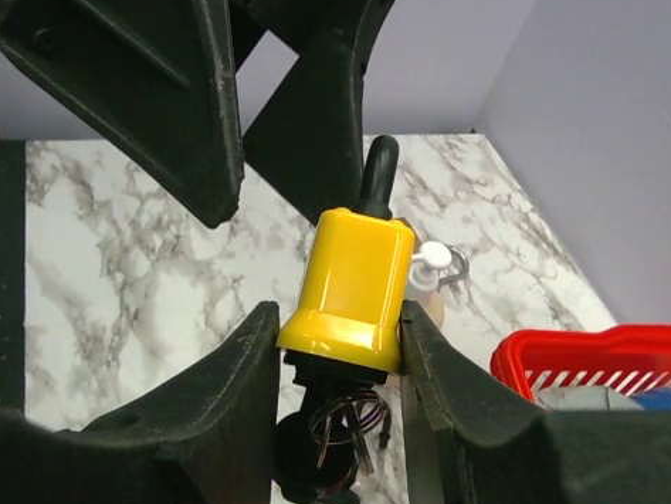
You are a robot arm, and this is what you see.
How far is the surface at <308, 283> from the surface at <488, 179>?
1: 0.814m
2: 0.392m
-> 1
Which would the camera see as farther away: the surface at <143, 209> or the surface at <566, 395>?
1: the surface at <143, 209>
2: the surface at <566, 395>
-> 1
Work out how far the surface at <308, 283> is from the camera's viewpoint.
1: 0.081m
2: 0.125m
-> 2
What's the camera depth reading for the surface at <612, 47>?
1: 2.037m
2: 3.443m
3: 1.206m
4: 0.713m
-> 4
What's the distance to the surface at <488, 179> from the camera position?
1: 0.889m
2: 1.260m
3: 1.785m
4: 2.529m
-> 1
Is the surface at <163, 111> out past 0.4m from the camera?
1: Yes
2: No
-> 2
